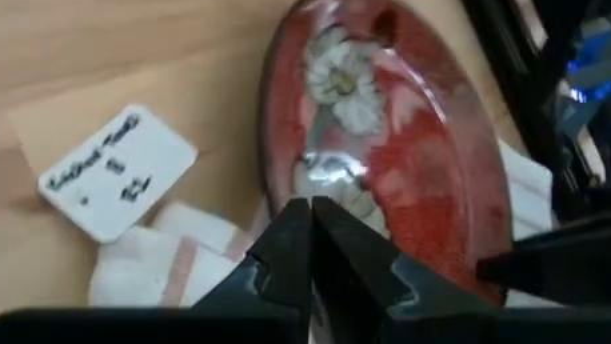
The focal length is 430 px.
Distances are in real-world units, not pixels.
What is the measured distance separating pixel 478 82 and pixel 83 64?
0.310 metres

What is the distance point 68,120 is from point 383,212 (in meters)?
0.156

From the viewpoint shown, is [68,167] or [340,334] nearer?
[340,334]

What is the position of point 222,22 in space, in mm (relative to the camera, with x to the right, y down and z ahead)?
(-39, -70, 196)

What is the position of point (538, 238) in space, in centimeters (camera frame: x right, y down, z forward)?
(14.4, 4.1, 28.7)

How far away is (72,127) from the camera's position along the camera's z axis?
14.2 centimetres

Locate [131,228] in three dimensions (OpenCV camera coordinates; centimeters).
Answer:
(-6.2, 2.0, 14.7)

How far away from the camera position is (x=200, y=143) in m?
0.176

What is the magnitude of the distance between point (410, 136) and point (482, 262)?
87 mm

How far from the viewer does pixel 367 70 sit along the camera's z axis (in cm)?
24.7

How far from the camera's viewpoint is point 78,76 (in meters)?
0.146

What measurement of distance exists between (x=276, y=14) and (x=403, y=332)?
0.198 meters

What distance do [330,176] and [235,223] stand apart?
0.055 metres

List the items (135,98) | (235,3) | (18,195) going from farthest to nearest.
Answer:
(235,3) > (135,98) > (18,195)

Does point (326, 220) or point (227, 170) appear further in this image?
point (227, 170)

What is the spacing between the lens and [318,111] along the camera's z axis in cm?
21.4

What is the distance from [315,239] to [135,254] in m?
0.081

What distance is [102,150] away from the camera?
5.77 inches

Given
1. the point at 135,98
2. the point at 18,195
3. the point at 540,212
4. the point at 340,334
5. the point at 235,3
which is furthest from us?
the point at 540,212

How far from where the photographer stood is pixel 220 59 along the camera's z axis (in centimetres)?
19.1

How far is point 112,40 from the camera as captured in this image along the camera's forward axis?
0.157 metres

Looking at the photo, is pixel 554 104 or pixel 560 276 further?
pixel 554 104

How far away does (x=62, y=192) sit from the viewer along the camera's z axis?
5.30 inches
